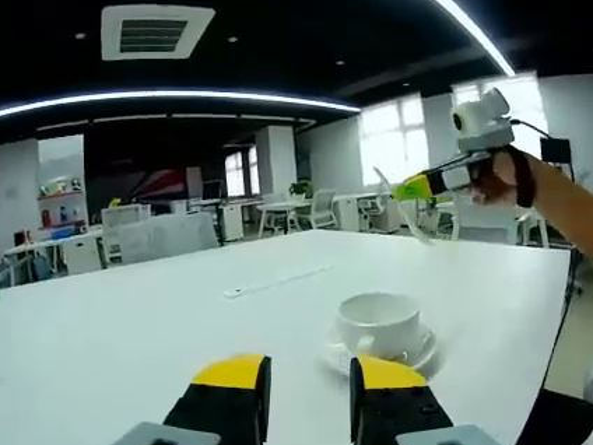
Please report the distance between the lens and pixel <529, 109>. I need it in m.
3.10 meters.
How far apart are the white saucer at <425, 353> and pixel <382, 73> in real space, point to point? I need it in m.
The distance is about 4.55 meters.
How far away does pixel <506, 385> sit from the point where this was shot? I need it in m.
About 0.22 meters.
